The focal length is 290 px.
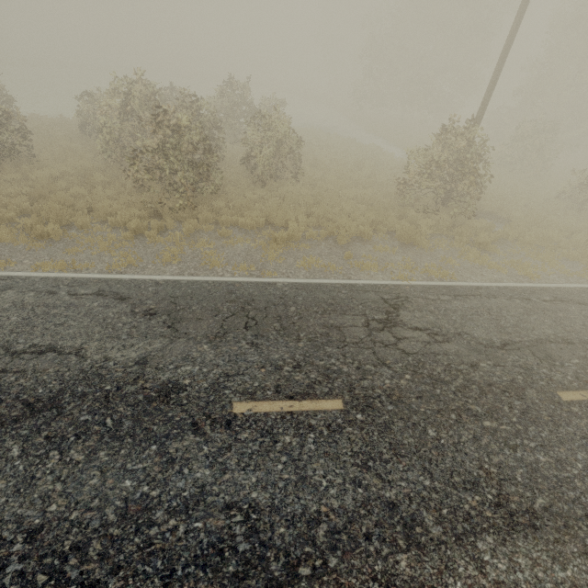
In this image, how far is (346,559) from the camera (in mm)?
3336

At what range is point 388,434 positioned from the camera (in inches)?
177

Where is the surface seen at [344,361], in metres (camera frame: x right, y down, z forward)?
(0.95, 1.27, 5.55)

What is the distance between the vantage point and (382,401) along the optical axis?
16.2 feet

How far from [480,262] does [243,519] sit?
9763mm

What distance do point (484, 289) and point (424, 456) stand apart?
566 cm

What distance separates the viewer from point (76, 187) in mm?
10531

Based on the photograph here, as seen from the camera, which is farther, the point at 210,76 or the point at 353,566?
the point at 210,76

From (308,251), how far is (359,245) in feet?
6.16

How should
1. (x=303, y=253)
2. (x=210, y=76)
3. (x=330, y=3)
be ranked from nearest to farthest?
1. (x=303, y=253)
2. (x=330, y=3)
3. (x=210, y=76)

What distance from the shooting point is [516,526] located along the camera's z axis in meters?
3.73

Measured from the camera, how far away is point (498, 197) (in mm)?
14438

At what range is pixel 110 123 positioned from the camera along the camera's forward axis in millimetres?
12352

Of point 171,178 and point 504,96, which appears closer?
point 171,178

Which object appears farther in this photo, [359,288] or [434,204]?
[434,204]

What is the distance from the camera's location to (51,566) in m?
3.07

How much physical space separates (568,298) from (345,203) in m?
7.38

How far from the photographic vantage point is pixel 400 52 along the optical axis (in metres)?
28.0

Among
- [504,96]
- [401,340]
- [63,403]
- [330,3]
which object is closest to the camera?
[63,403]

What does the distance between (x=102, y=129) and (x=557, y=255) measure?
18641 millimetres
